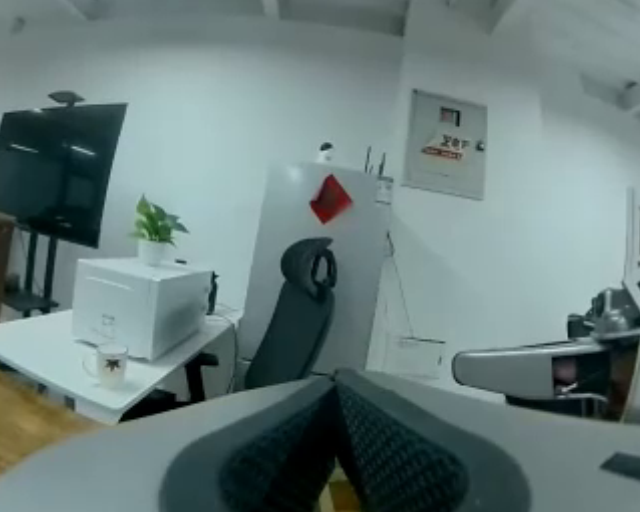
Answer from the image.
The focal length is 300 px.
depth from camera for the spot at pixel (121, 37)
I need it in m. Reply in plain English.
I'd estimate 1.77 m.
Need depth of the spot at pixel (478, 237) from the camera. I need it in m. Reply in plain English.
Looks like 1.55 m.
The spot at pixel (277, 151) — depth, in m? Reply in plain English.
It's about 1.76 m away.
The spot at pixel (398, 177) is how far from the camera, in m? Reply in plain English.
The spot at pixel (398, 177) sits about 1.54 m away.
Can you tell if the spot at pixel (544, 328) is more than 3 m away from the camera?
no
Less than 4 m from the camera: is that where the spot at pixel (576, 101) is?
yes
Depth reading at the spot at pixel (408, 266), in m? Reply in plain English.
Looks like 1.55 m.
